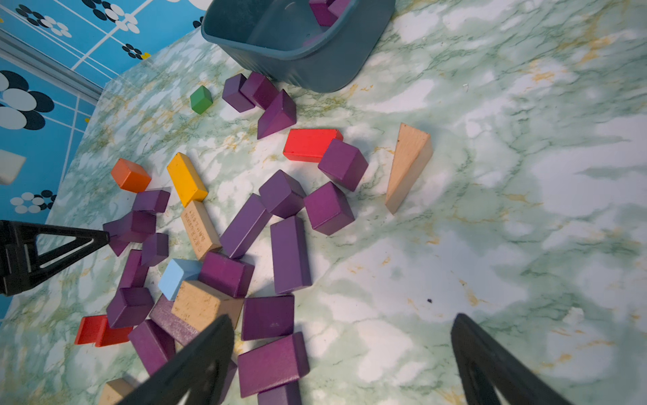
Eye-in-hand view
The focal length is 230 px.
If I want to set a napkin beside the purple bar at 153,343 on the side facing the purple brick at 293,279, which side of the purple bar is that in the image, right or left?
Right
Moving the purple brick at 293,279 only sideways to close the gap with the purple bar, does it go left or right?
Left
